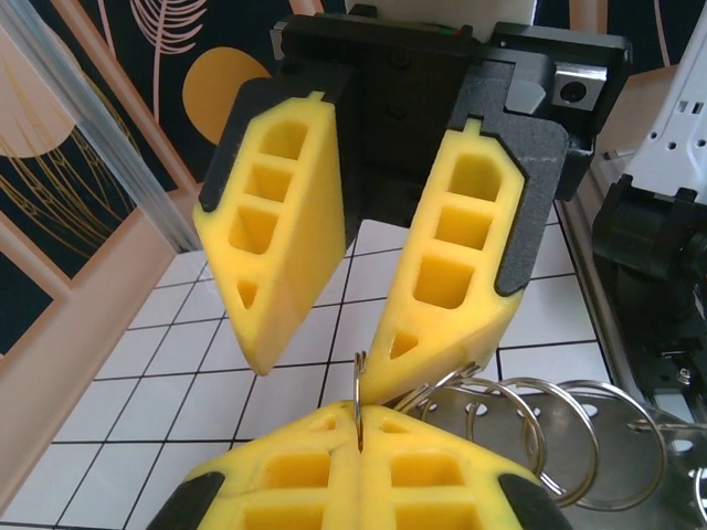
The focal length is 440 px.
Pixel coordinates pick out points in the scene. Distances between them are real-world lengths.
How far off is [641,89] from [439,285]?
2.215 ft

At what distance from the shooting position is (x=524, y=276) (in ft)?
0.285

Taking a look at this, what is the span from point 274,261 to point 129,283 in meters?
0.811

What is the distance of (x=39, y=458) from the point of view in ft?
1.926

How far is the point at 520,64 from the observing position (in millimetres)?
105

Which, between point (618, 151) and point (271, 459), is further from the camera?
point (618, 151)

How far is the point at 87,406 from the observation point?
630mm

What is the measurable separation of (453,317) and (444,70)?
6.6 centimetres

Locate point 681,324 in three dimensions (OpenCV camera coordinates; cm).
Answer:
(31.0, 5.3, 40.7)

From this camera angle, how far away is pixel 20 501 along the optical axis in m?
0.539

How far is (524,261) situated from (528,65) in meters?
0.051

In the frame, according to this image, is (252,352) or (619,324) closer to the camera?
(252,352)

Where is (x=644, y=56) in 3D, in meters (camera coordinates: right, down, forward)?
(0.385, -0.277, 0.569)

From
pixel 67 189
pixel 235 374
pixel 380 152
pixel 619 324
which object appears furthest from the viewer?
pixel 67 189

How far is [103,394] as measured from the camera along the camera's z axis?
63.8 centimetres

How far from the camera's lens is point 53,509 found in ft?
1.685

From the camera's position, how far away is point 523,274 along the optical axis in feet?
0.285
